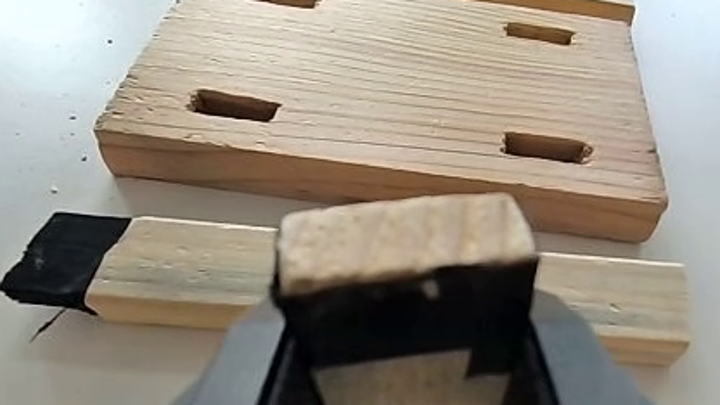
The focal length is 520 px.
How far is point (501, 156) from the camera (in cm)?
21.6
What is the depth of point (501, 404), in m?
0.086
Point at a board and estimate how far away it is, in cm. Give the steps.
Pixel: (281, 83)
Edge pixels: (134, 66), (652, 133)
Size in pixels = √((652 − 134)² + (133 − 66)²) = 522 px
Real size ≈ 23.0 cm
Distance from the camera = focal length × real size / size in pixels = 520 × 23.0 / 522 = 22.9 cm
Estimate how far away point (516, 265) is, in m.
0.067
